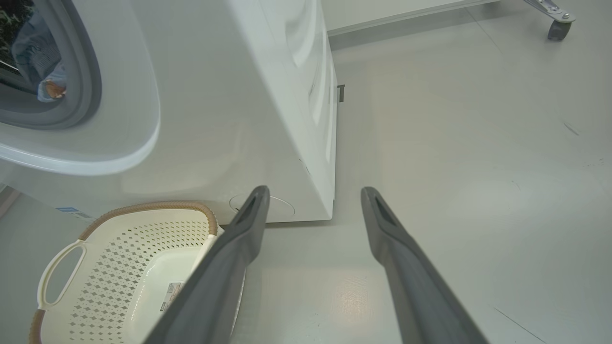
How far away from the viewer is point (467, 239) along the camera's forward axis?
0.380 meters

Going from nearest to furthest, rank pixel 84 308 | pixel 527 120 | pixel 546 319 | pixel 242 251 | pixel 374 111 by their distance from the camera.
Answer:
pixel 242 251 → pixel 546 319 → pixel 84 308 → pixel 527 120 → pixel 374 111

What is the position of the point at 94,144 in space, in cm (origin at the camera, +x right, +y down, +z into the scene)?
(-30.4, -6.9, 33.2)

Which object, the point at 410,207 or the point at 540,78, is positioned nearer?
the point at 410,207

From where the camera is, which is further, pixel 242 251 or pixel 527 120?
pixel 527 120

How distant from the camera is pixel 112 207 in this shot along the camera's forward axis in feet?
1.521

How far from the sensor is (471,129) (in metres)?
0.505

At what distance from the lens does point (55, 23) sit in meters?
0.189

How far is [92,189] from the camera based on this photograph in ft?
1.338

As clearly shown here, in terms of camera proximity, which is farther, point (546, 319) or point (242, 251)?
point (546, 319)

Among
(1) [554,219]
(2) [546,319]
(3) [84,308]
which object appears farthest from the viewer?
(3) [84,308]

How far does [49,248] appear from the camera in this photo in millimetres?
645

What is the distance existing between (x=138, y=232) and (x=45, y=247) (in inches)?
18.56

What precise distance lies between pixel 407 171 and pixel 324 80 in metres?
0.262

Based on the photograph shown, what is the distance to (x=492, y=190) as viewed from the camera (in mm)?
414

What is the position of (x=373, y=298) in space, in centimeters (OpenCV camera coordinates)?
(11.0, 17.0, 36.8)

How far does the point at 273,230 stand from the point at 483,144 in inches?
18.66

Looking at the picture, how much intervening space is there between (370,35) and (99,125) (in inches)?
36.81

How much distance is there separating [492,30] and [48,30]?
1.036 m

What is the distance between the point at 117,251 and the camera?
468mm

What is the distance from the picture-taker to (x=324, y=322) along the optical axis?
368mm

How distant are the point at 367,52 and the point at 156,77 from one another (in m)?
0.827

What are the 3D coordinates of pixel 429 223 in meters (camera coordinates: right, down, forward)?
(0.225, 0.057, 0.414)
